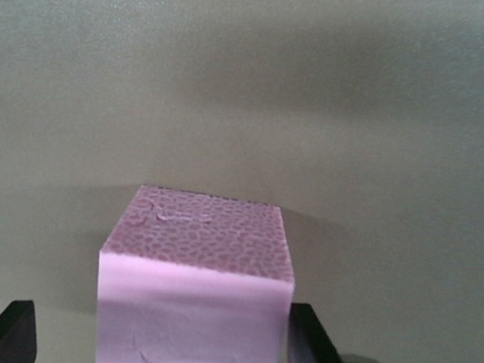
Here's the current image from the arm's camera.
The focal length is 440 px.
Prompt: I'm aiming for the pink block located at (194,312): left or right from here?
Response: right

